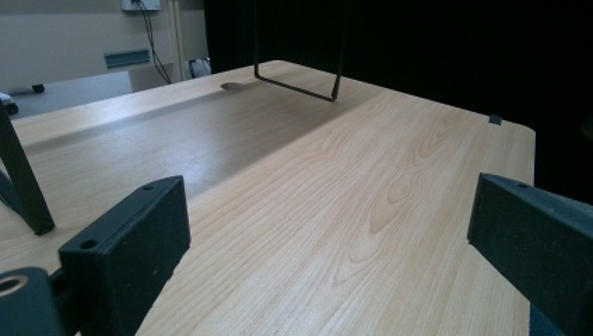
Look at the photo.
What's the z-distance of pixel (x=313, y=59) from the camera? around 144.3 cm
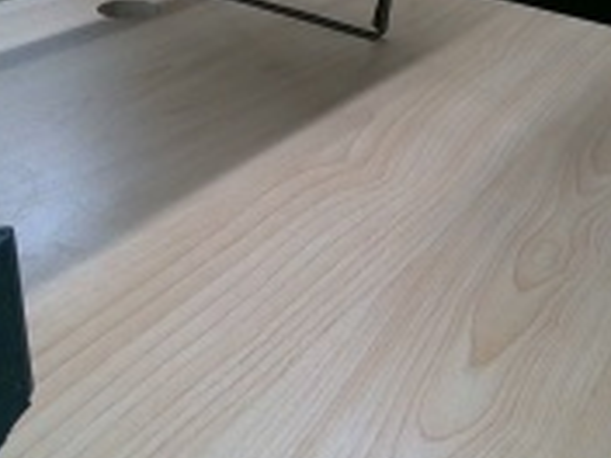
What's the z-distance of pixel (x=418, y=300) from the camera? around 36.6 cm
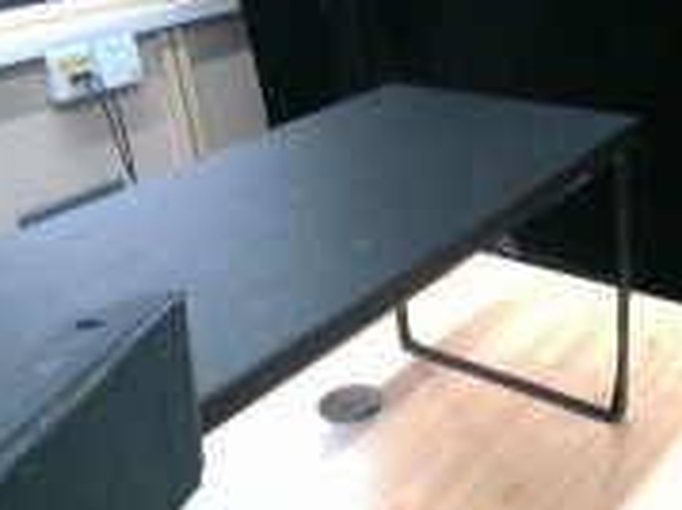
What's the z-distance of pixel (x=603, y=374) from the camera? around 62.2 cm
